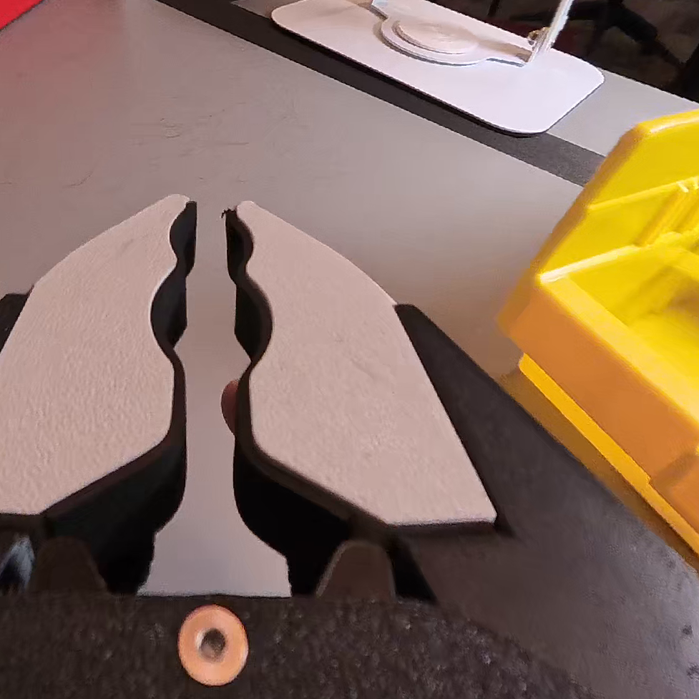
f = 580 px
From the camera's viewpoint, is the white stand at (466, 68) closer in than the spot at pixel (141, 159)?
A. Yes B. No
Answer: B.
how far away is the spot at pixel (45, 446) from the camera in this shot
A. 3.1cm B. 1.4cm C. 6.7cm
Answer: C.
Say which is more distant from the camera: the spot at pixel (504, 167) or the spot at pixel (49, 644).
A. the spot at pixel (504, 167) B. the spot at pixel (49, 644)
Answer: A.
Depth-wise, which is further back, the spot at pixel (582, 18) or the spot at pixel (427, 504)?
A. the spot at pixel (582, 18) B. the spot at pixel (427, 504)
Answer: A.
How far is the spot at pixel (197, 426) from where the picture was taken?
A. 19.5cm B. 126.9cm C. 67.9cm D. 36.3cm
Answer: A.
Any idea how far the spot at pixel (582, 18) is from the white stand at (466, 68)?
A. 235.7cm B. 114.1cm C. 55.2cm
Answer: A.
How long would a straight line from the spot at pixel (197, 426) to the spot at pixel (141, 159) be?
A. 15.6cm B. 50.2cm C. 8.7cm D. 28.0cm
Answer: A.
